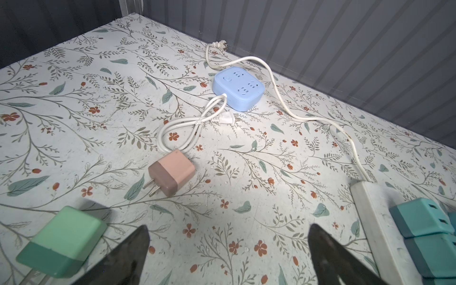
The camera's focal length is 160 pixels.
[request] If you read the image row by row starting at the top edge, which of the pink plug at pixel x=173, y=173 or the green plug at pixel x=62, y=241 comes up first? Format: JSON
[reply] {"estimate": "the pink plug"}
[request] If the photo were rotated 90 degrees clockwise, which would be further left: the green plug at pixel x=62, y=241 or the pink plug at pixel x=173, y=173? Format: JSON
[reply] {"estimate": "the green plug"}
